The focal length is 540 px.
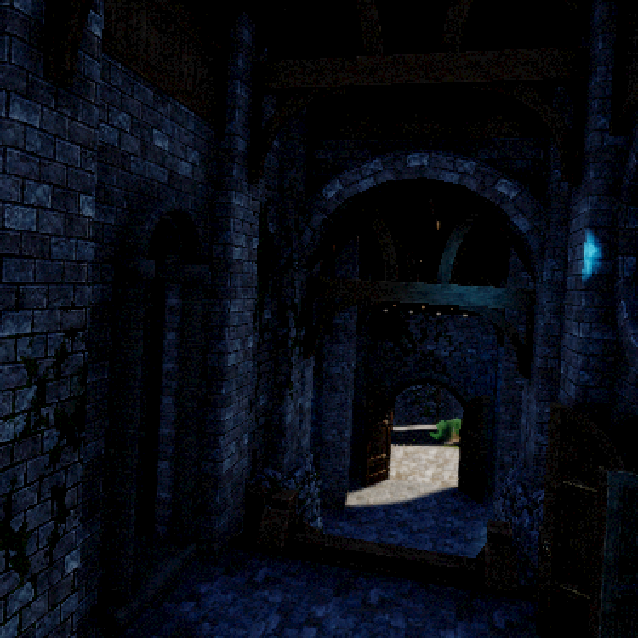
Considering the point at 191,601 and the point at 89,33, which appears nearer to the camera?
the point at 89,33

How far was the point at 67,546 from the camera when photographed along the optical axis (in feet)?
15.2

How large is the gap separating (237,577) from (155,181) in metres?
5.11

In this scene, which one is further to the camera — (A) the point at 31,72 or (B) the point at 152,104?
(B) the point at 152,104

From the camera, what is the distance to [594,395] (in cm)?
636

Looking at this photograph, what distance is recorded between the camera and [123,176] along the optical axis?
5.39 metres

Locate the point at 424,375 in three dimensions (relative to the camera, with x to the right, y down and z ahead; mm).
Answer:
(3691, 1899, 19008)

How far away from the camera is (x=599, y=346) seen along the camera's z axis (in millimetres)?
6315

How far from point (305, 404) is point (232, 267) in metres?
5.03

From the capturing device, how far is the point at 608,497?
389 centimetres

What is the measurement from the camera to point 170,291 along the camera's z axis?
21.7 feet

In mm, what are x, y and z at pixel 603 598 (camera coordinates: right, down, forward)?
(2026, 1972, 3948)

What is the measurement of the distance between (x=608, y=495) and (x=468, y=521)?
45.0ft

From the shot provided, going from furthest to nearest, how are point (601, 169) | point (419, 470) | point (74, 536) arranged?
point (419, 470) > point (601, 169) > point (74, 536)

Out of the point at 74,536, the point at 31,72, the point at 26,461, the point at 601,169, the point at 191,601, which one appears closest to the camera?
the point at 31,72

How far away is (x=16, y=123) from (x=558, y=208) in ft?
26.6

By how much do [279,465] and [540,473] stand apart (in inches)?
183

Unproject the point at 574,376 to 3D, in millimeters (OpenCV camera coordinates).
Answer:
(3065, 675, 6527)

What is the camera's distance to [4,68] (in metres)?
3.62

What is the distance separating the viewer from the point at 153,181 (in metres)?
5.92

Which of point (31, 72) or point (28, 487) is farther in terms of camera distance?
point (28, 487)

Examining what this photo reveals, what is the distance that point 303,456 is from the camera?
11735 mm

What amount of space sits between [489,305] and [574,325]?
3.77m
